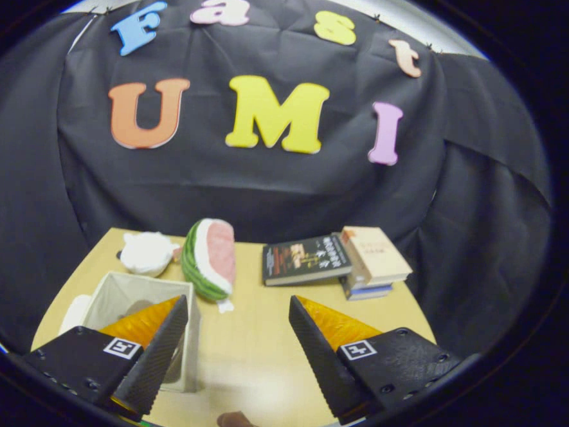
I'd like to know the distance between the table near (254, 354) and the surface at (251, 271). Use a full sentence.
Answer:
A straight line from the table near (254, 354) to the surface at (251, 271) would be 32.0 centimeters long.
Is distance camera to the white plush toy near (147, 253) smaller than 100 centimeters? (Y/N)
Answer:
Y.
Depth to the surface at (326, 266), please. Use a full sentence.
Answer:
The estimated depth of the surface at (326, 266) from the camera is 58.0 centimeters.
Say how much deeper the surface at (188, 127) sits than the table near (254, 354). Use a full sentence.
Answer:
Along the viewing axis, the surface at (188, 127) lies beyond the table near (254, 354) by 27.3 centimeters.
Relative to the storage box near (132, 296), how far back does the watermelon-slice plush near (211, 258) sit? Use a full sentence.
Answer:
The difference in camera distance, the watermelon-slice plush near (211, 258) minus the storage box near (132, 296), is 15.1 centimeters.
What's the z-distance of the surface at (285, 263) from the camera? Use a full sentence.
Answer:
Measured from the camera, the surface at (285, 263) is 61.2 centimeters away.
